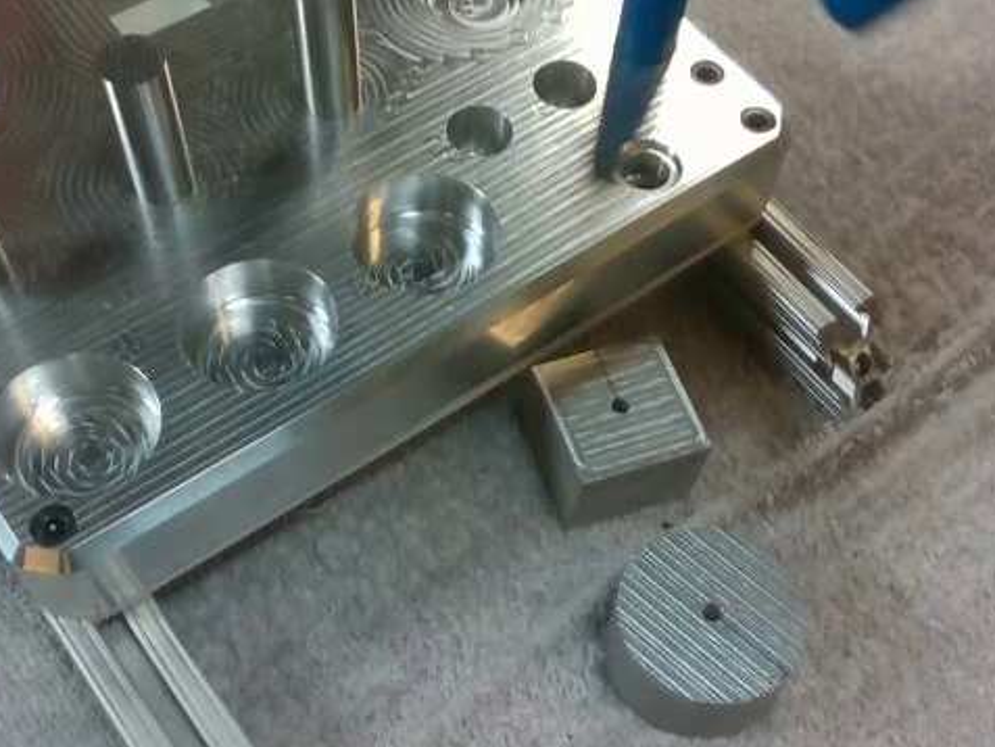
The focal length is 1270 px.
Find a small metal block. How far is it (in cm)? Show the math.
Pixel: (618, 439)
Endpoints: (592, 352), (638, 508)
Size in the image = √((638 − 592)² + (508 − 352)²) = 163 px
True size ≈ 4.6 cm
Depth = focal length × true size ÷ size in the image = 1270 × 4.6 ÷ 163 = 35.8 cm
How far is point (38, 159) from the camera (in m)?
0.35
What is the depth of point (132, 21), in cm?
39.6
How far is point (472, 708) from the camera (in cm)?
34.0
